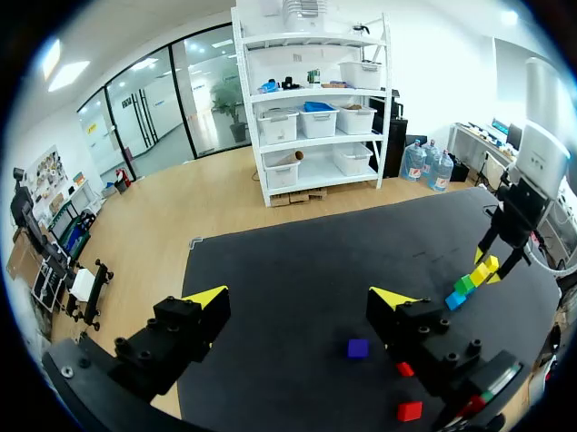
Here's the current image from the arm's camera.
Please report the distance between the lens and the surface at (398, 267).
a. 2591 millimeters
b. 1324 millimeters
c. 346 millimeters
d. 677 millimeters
c
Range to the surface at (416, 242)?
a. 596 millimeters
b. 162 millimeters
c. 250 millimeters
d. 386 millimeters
d
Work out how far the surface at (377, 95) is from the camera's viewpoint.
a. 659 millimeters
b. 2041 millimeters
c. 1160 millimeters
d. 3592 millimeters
c
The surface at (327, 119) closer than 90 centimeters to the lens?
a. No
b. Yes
a
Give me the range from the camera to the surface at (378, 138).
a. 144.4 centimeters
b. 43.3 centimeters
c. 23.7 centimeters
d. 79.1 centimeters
a
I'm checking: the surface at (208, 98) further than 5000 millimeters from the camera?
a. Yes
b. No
b
